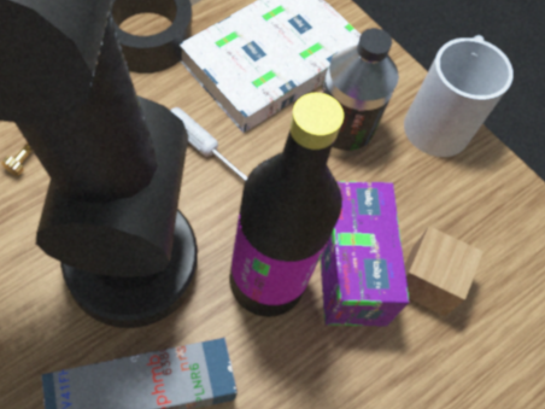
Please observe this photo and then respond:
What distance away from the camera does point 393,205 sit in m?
0.645

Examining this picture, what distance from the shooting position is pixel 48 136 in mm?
379

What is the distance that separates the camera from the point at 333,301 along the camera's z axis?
2.053 ft

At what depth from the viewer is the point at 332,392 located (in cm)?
63.9

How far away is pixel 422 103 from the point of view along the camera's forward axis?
72.0 cm

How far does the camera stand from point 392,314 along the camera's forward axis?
0.636 metres

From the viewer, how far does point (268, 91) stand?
2.431 feet

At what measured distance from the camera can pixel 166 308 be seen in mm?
622
